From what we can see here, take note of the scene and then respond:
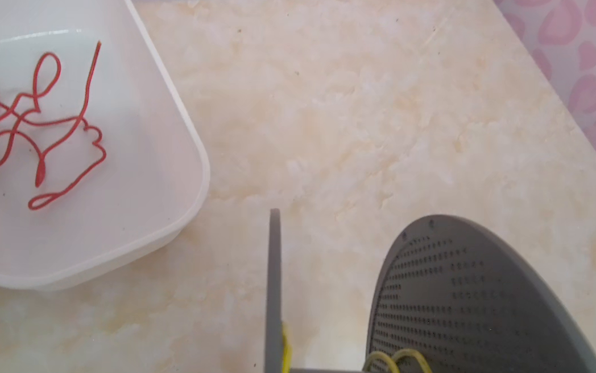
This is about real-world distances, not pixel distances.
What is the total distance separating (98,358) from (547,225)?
49.8cm

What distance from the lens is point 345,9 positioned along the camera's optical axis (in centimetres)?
52.1

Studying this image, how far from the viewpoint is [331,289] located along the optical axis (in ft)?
1.133

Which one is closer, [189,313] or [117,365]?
[117,365]

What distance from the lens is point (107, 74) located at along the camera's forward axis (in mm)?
348

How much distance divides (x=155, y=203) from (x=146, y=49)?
11.8 cm

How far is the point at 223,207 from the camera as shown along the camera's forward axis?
0.342 m

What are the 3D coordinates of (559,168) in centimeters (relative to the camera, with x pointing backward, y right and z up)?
(-53.5, 34.4, 2.0)

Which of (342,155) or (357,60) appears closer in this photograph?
(342,155)

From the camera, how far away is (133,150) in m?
0.328

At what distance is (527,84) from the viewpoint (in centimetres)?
59.3

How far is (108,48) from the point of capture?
1.149ft

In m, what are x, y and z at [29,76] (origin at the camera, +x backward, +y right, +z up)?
(-0.322, -0.236, 0.090)

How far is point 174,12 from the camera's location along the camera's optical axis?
41.7 cm

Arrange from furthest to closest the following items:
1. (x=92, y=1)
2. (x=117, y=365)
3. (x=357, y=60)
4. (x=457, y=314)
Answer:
(x=357, y=60)
(x=92, y=1)
(x=117, y=365)
(x=457, y=314)

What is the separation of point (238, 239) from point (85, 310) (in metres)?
0.130

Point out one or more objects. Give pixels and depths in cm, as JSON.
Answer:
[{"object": "grey spool", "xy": [523, 370], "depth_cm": 9.8}]

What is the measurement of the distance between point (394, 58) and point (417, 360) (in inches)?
17.11
